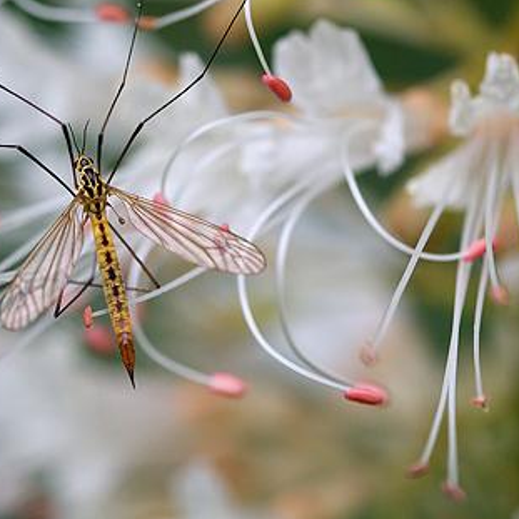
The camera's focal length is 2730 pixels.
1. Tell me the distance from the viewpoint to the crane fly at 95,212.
21.9 centimetres.
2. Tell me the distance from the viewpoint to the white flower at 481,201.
21.7 centimetres.
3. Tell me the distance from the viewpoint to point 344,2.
24.7 centimetres.
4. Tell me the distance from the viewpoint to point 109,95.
25.0 centimetres.
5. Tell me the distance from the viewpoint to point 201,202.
22.3 centimetres.
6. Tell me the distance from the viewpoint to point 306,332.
27.6 centimetres.
